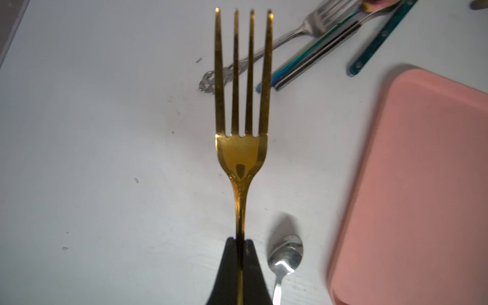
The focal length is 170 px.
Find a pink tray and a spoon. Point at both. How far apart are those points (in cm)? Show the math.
Pink tray: pixel (410, 255), depth ≈ 19.3 cm
Spoon: pixel (287, 252), depth ≈ 18.0 cm
Offset across the image ≈ 14.4 cm
Depth offset = 19.3 − 18.0 = 1.3 cm
Total distance = √(offset across the image² + depth offset²) = √(14.4² + 1.3²) = 14.5 cm
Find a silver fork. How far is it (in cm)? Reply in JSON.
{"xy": [331, 12], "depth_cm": 20.2}
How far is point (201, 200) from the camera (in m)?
0.19
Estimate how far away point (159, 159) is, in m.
0.19
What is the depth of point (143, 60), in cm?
19.4
